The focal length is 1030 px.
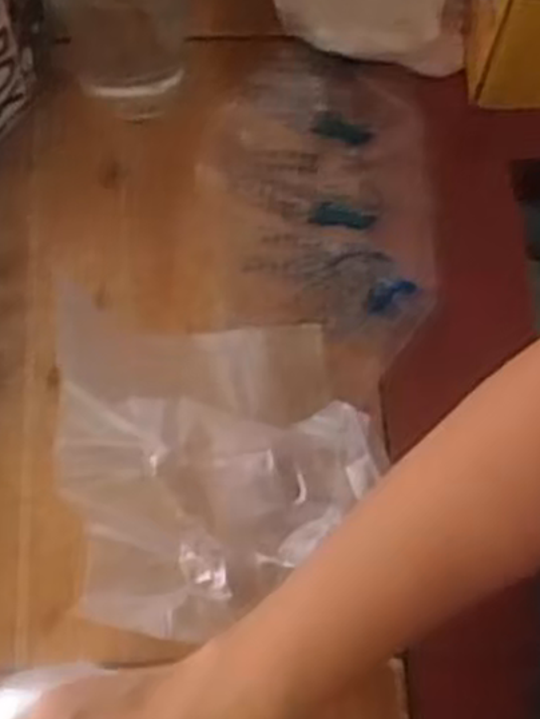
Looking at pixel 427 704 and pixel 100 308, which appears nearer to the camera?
pixel 427 704

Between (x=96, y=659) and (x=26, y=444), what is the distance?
0.409 ft

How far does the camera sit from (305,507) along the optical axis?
0.527 meters

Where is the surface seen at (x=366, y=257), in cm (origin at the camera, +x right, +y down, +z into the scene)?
(5.7, -6.0, 61.6)

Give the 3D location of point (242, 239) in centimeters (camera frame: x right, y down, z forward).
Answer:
(-1.7, -7.2, 62.6)

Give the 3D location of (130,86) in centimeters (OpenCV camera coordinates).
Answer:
(-8.7, -16.9, 64.7)

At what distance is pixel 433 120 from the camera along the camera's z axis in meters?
0.662

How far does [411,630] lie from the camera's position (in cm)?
39.5

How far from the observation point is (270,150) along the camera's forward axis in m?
0.650

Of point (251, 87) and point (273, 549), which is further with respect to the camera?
point (251, 87)

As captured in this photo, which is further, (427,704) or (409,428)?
(409,428)

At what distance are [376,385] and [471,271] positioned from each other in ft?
0.295

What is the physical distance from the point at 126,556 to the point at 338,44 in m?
0.343

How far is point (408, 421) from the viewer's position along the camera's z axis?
0.582 meters

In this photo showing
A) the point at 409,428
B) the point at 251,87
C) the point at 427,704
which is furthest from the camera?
the point at 251,87

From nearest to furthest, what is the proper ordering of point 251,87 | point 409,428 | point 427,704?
1. point 427,704
2. point 409,428
3. point 251,87

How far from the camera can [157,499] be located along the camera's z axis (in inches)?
20.89

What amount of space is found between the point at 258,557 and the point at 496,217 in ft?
0.841

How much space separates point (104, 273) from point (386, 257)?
6.61 inches

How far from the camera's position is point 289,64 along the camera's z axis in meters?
0.667

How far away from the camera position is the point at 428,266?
0.611m

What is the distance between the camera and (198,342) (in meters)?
0.601

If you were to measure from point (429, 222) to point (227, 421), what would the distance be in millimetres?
194
